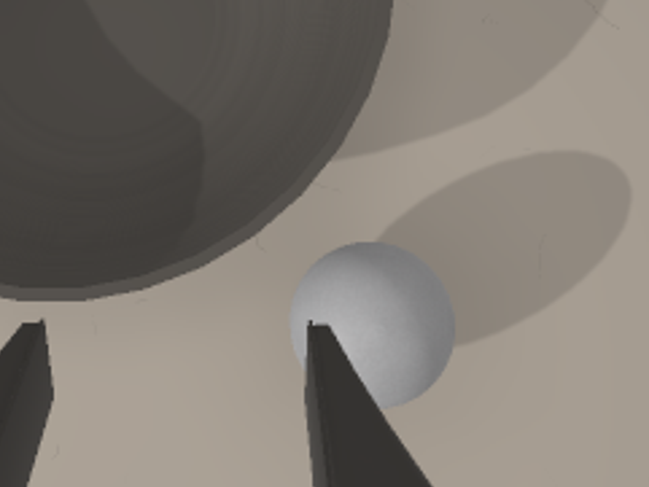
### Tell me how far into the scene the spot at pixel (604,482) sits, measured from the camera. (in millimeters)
Around 222 millimeters.

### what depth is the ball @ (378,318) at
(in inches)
Close to 7.1 inches.

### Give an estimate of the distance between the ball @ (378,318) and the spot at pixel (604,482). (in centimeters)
I get 8.4 centimeters.

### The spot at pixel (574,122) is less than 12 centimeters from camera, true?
no

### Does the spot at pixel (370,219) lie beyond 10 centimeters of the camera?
yes

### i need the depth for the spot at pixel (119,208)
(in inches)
The spot at pixel (119,208) sits about 8.0 inches away.

